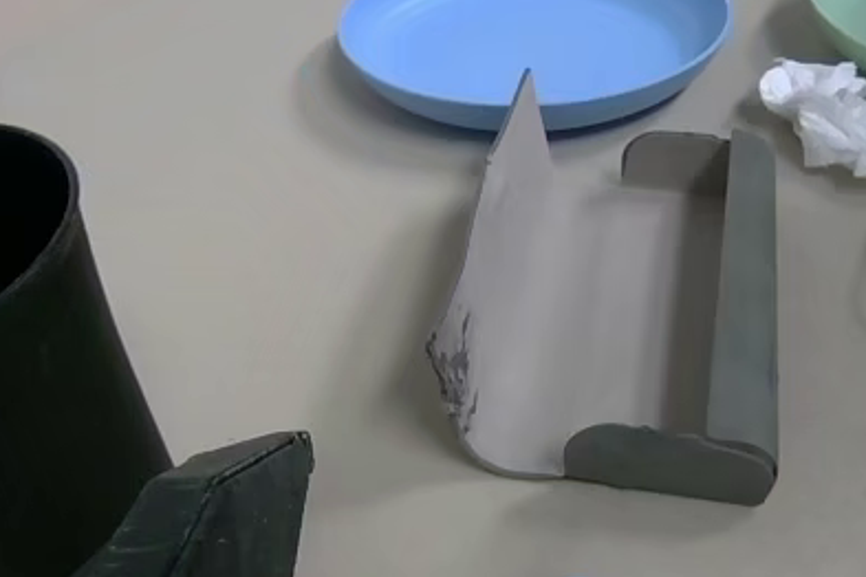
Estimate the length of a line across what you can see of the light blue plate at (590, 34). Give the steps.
Actual size ≈ 18.3 cm
Edges: (338, 34), (726, 34)
Size in pixels = 726 - 338 = 388 px
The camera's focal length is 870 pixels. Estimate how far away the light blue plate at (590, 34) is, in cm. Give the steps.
Distance = focal length · actual size / size in pixels = 870 · 18.3 / 388 = 41.0 cm
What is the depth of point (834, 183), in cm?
34.8
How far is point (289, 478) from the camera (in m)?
0.10
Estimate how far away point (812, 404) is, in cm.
27.1
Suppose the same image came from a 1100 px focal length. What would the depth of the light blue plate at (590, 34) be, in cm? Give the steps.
Distance = focal length · actual size / size in pixels = 1100 · 18.3 / 388 = 51.9 cm
